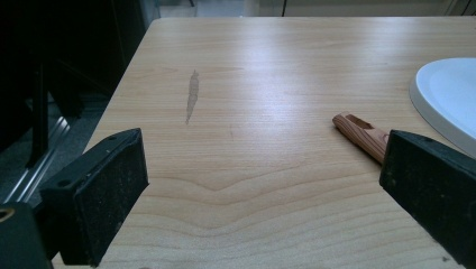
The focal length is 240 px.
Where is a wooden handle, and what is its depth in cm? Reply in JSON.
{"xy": [363, 133], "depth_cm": 17.4}
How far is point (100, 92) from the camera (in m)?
1.212
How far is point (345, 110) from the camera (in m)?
0.217
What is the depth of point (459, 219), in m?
0.063
